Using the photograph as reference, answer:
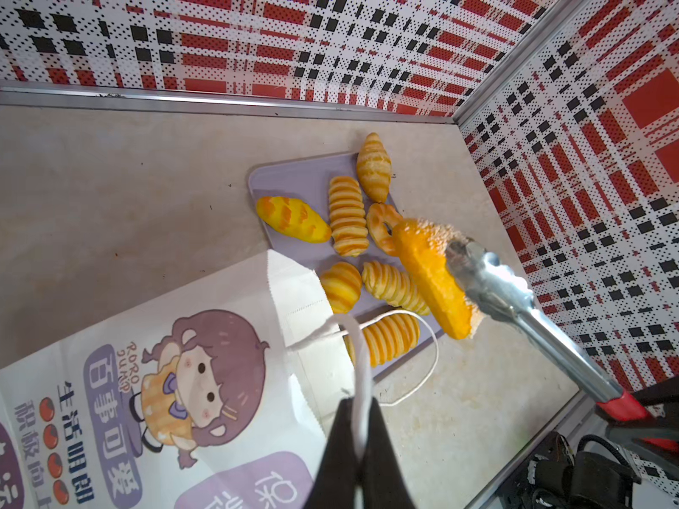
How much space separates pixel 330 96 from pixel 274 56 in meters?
0.157

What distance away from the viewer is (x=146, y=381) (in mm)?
186

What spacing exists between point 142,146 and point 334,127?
1.117 ft

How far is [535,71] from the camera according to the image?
65.3 centimetres

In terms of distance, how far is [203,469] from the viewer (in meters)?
0.175

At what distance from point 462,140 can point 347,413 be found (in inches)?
33.34

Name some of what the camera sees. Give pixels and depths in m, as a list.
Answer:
- lilac panel (114, 423): 0.187 m
- paper bag (55, 352): 0.208 m

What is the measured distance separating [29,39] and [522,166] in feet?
3.090

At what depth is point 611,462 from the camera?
1.340 feet

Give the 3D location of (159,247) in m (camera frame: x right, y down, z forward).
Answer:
(-0.243, -0.009, 0.405)

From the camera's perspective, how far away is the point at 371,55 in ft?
1.905

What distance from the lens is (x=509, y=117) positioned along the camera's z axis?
725 millimetres

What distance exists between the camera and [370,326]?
1.461 feet

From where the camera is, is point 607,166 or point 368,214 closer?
point 368,214

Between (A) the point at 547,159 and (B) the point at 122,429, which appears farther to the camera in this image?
(A) the point at 547,159

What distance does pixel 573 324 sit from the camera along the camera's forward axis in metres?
0.683

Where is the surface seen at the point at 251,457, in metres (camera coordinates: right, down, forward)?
(-0.049, 0.108, 0.168)

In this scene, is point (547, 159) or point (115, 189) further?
point (547, 159)
